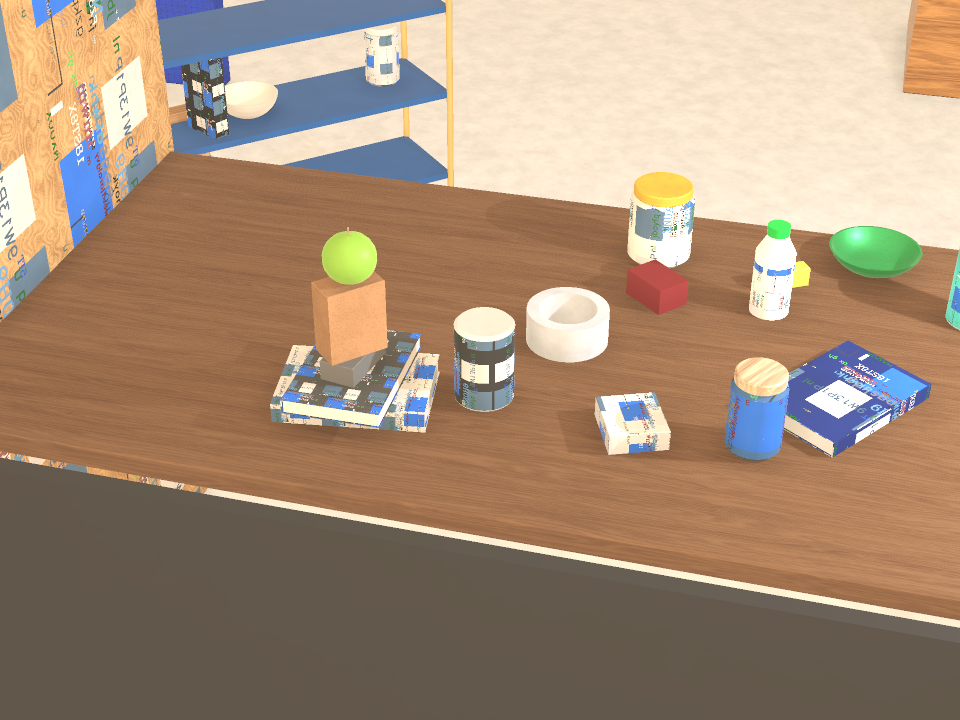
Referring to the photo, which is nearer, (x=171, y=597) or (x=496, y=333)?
(x=171, y=597)

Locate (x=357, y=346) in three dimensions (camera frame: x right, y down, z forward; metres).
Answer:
(-0.146, -0.016, 1.768)

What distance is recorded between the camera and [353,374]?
1.762 meters

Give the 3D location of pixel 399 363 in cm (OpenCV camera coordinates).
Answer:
(-9.8, 0.4, 181.7)

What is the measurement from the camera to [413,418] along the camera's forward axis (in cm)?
176.9

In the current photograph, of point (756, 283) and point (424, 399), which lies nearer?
point (424, 399)

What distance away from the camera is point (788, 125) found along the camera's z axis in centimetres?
409.3

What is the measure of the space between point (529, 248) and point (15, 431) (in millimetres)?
769

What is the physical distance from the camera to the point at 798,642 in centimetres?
137.2

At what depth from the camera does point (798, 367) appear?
74.61 inches

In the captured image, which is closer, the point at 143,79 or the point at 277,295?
the point at 277,295

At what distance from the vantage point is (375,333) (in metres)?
1.773

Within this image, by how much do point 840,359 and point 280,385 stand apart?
0.701 meters

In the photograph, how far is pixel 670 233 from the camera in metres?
2.062

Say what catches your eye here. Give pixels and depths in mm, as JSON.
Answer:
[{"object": "box", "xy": [349, 318], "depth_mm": 1740}]

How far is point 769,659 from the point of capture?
1.393 metres

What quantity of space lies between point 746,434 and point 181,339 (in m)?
0.745

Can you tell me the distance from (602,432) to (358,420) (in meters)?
0.290
